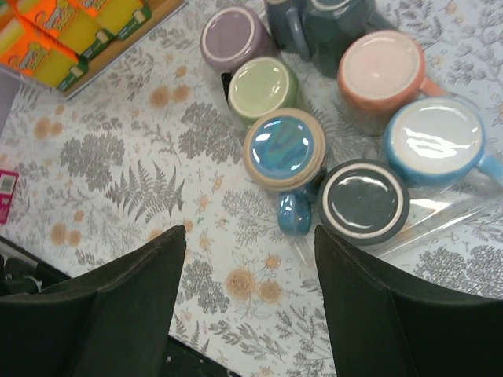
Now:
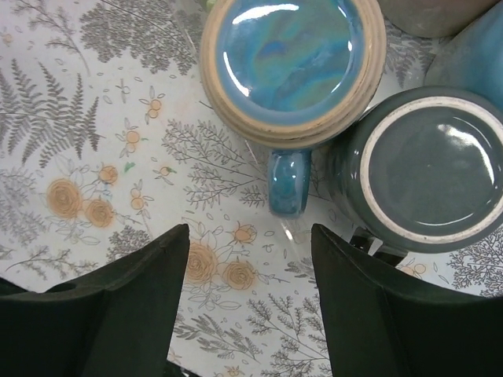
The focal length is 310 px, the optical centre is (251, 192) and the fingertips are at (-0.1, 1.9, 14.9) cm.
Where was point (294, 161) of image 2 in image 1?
[289, 198]
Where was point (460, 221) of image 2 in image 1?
[379, 224]
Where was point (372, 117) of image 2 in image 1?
[327, 175]
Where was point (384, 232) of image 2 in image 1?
[340, 234]
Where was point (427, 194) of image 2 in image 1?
[361, 212]
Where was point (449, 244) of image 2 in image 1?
[374, 237]
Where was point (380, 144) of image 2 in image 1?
[332, 188]
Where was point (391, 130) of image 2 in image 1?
[337, 181]
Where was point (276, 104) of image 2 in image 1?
[278, 170]
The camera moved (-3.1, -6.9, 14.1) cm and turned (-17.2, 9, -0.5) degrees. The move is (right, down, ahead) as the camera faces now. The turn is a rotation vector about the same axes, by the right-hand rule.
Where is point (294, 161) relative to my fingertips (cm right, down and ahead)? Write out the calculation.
Match in image 1: (289, 198)
Lens distortion: small
Without the rotation = (289, 198) rotated by (17.2, -9, 0.5) degrees = (241, 103)
Disparity in y = 103 - 161 = -58 px
Pixels from centre = 103 - 192 = -89 px
Depth = (focal length * move down - pixels from centre * move ahead) / disparity = (310 * (-6.9) - (-89) * 14.1) / (-58) = (-2139 - (-1254.9)) / (-58) = -884.1 / (-58) = 15.2 cm
Right of the camera = (x - centre x) * depth / focal length = (294 - 251) * 15.2 / 310 = 2.1 cm
Down from the camera = (y - centre y) * depth / focal length = (161 - 192) * 15.2 / 310 = -1.5 cm
Offset = (right, down, depth) - fingertips = (2.1, -1.5, 15.2) - (-0.1, 1.9, 14.9) = (2.2, -3.4, 0.3) cm
Is that point where the fingertips would close? no
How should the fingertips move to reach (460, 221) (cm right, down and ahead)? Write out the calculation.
Match in image 1: (379, 224)
Lens distortion: small
Without the rotation = (379, 224) rotated by (17.2, -9, 0.5) degrees = (326, 131)
Disparity in x = 326 - 460 = -134 px
Pixels from centre = 326 - 251 = 75 px
Depth = (focal length * move right - pixels from centre * move ahead) / disparity = (310 * (-3.1) - 75 * 14.1) / (-134) = (-961 - 1057.5) / (-134) = -2018.5 / (-134) = 15.1 cm
Right of the camera = (x - centre x) * depth / focal length = (460 - 251) * 15.1 / 310 = 10.2 cm
Down from the camera = (y - centre y) * depth / focal length = (221 - 192) * 15.1 / 310 = 1.4 cm
Offset = (right, down, depth) - fingertips = (10.2, 1.4, 15.1) - (-0.1, 1.9, 14.9) = (10.3, -0.5, 0.2) cm
Is that point where the fingertips would close? no
